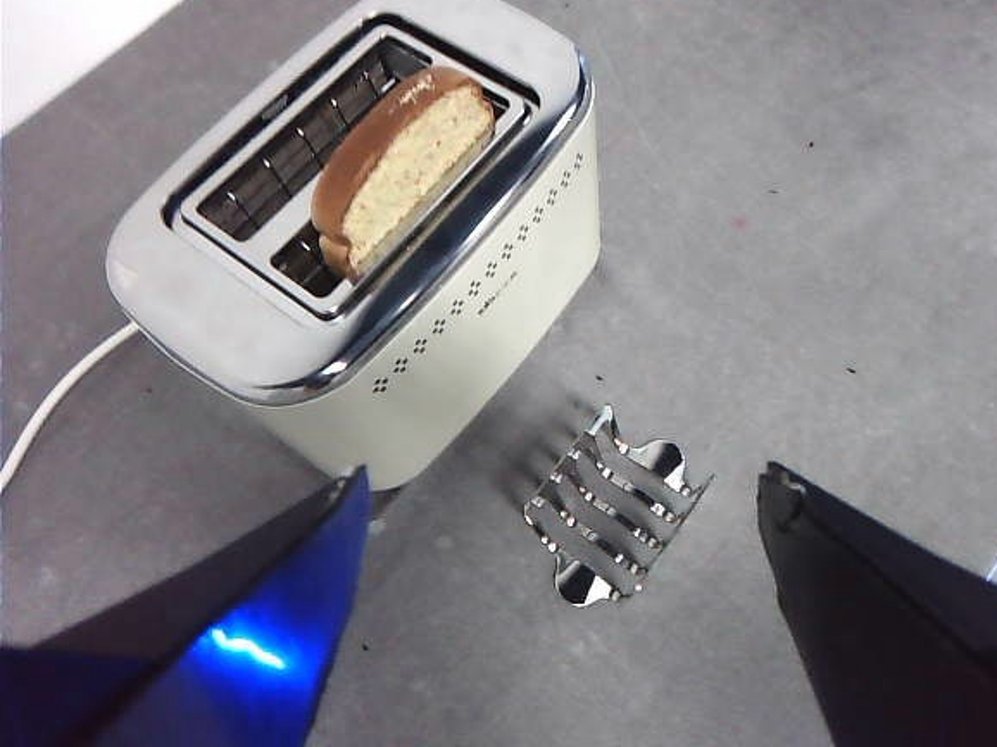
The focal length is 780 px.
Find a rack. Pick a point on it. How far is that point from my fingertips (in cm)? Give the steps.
Where the fingertips would meet: at (564, 492), depth: about 13.3 cm
Rack: at (613, 506), depth: about 48.7 cm
Ahead = object depth - fingertip depth = 48.7 - 13.3 = 35.4 cm
Right of the fingertips: about 3.0 cm
Down from the fingertips: about 8.0 cm
Straight-line distance = sqrt(ahead^2 + right^2 + down^2) = sqrt(35.4^2 + 3.0^2 + 8.0^2) = 36.4 cm
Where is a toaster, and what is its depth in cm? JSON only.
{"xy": [466, 307], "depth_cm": 39.9}
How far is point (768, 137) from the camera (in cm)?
60.7
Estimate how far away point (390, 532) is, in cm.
49.0
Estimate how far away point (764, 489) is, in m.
0.132
